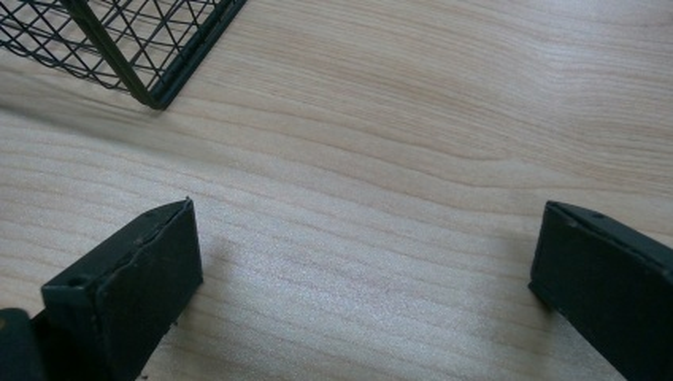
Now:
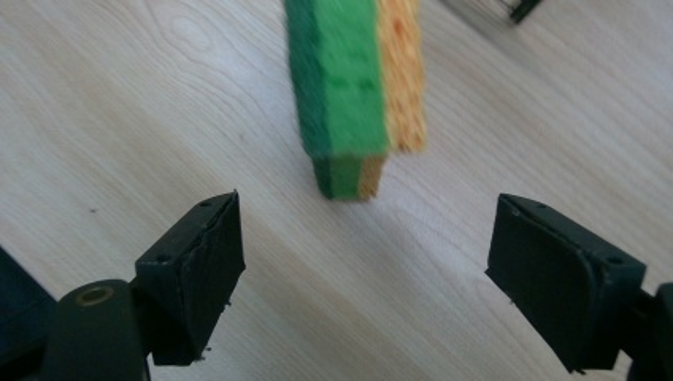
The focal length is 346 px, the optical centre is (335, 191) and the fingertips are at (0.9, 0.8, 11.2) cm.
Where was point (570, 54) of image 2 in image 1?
[269, 120]
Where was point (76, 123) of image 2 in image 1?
out of view
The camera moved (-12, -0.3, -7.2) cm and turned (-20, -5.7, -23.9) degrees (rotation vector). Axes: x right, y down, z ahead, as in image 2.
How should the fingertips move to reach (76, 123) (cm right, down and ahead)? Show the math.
Match in image 1: out of view, so can't triangulate
Depth by eye ≈ 16.4 cm
Right of the camera = (x − centre x) × depth ÷ focal length = (76 − 335) × 16.4 ÷ 346 = -12.3 cm
Down from the camera = (y − centre y) × depth ÷ focal length = (123 − 191) × 16.4 ÷ 346 = -3.2 cm
Offset = (right, down, depth) − fingertips = (-12.3, -3.2, 16.4) − (0.9, 0.8, 11.2) = (-13.2, -4.0, 5.2) cm
Would closing now pinch that exact spot? no
